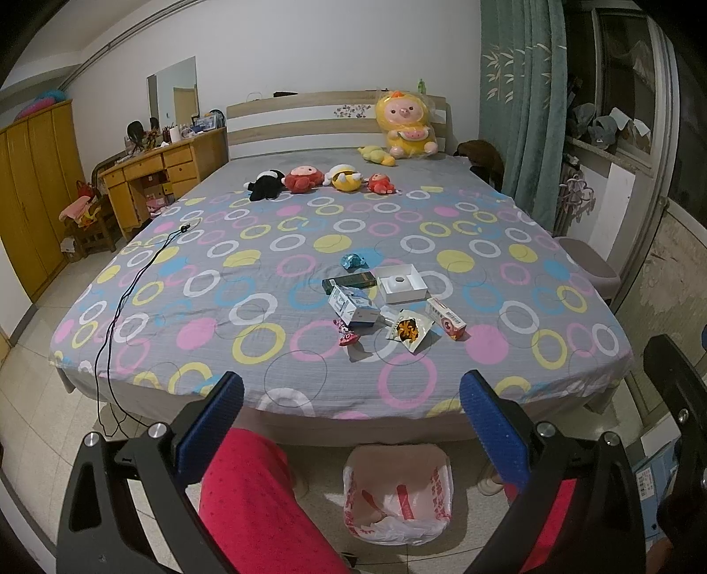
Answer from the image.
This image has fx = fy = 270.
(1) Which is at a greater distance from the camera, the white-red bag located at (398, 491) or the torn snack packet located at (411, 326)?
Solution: The white-red bag is deeper.
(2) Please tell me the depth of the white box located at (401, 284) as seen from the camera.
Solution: Looks like 0.600 meters.
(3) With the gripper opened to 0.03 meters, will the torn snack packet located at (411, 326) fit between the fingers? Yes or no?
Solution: no
